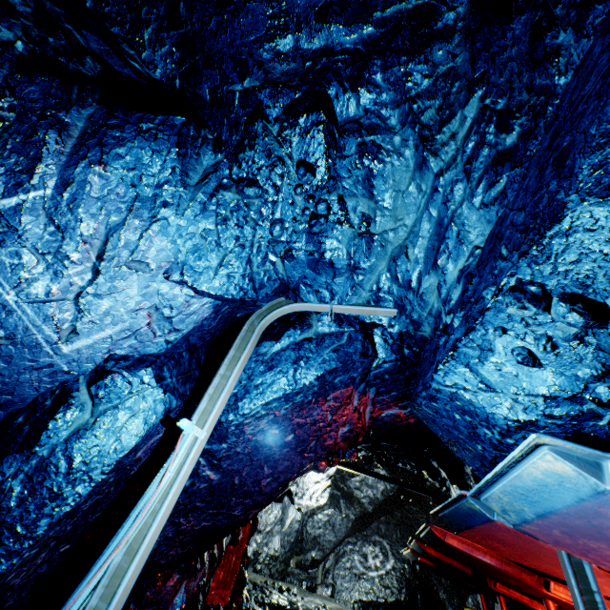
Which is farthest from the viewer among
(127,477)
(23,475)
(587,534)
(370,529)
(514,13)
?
(370,529)

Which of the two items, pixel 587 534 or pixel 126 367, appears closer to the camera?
pixel 587 534

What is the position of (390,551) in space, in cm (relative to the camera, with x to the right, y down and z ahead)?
(419, 1209, 1497)

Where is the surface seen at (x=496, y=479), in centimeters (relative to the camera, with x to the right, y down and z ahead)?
(162, 148, 258)

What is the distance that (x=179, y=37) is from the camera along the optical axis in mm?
2521

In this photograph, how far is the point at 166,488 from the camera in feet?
8.47

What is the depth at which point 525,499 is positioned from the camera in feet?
7.88

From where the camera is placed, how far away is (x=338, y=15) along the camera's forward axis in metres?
2.32

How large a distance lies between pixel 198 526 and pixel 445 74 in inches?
207

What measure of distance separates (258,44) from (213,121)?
0.72 meters

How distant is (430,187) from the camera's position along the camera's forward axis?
271cm

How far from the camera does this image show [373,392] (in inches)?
158

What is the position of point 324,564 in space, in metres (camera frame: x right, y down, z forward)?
(0.97, 12.89, 15.14)

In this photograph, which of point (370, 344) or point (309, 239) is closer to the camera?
point (309, 239)

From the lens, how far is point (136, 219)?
269cm

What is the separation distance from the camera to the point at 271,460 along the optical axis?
3766mm

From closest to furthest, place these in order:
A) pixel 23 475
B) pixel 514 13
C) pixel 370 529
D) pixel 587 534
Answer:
pixel 514 13, pixel 587 534, pixel 23 475, pixel 370 529

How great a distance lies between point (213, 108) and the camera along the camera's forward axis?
274 centimetres

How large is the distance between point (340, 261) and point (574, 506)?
8.67 feet

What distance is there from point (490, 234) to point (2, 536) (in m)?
4.38

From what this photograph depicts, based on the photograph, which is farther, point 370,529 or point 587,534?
point 370,529

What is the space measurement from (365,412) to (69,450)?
3.24 metres

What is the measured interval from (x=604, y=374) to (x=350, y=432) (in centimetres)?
296
